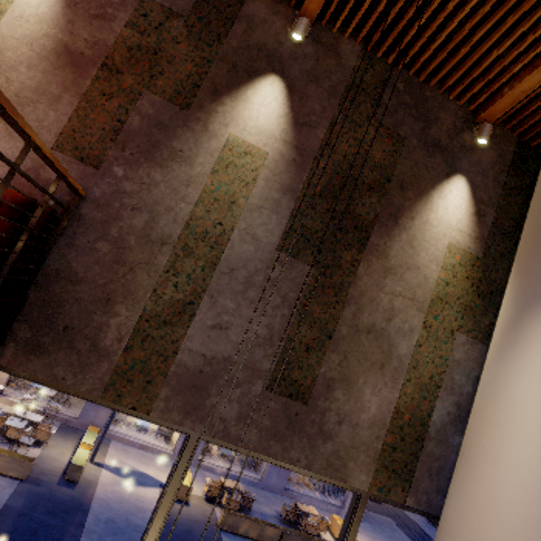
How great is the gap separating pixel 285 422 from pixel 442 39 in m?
4.69

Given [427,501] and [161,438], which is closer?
[427,501]

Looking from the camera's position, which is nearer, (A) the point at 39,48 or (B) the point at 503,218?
(A) the point at 39,48

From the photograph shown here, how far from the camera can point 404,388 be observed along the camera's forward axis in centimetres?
585

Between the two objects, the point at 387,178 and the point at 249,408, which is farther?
the point at 387,178

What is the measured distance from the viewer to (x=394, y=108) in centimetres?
591

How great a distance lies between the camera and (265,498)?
2169 centimetres

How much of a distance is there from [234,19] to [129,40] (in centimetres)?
121

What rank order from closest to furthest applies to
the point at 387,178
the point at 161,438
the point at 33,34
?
the point at 33,34, the point at 387,178, the point at 161,438

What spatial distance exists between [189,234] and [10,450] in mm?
13119

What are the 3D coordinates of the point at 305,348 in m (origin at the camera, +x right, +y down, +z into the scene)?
(0.41, 0.83, 5.62)

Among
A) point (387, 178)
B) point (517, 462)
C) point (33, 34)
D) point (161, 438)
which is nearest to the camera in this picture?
point (517, 462)

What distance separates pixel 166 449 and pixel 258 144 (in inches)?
756

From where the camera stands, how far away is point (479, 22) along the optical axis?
517cm

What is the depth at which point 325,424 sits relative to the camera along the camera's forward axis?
5650 mm

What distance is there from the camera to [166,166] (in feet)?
17.5

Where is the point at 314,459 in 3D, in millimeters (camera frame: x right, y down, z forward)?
(512, 1985, 5619)

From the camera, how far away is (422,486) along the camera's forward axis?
5870 mm

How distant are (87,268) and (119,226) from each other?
1.66 ft

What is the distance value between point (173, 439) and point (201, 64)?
21027mm

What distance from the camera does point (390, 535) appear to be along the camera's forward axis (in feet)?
76.2

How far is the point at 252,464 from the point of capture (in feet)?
77.4

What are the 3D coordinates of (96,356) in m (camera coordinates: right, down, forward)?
(-1.65, 0.78, 5.19)
